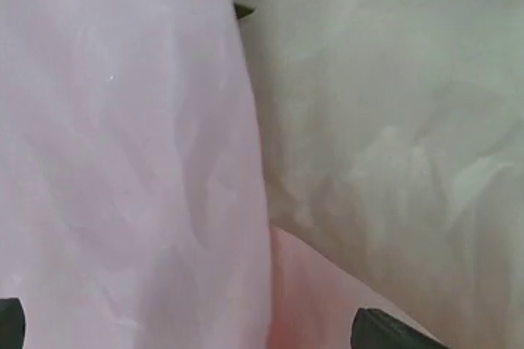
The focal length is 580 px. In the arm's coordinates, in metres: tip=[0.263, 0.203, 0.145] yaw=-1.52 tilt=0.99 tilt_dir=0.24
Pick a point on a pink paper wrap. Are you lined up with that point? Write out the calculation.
Pink paper wrap: pixel (13, 106)
Spot straight below the gripper: (246, 313)
Error right in the image ~ -0.101 m
Error up in the image ~ 0.089 m
Image right, in the arm's axes = (cos(yaw), sin(yaw)) = (cos(-1.52), sin(-1.52)) = (0.051, -0.999)
Image up, in the arm's axes = (-sin(yaw), cos(yaw)) = (0.999, 0.051)
Move = error right * image right + error up * image up = -0.101 * (0.051, -0.999) + 0.089 * (0.999, 0.051) = (0.084, 0.105) m
Goal = tip + move = (0.263, 0.203) + (0.084, 0.105) = (0.347, 0.308) m
Distance to move = sqrt(0.084**2 + 0.105**2) = 0.134 m
Lined up (within 0.02 m)? 0.134 >= 0.02, so no
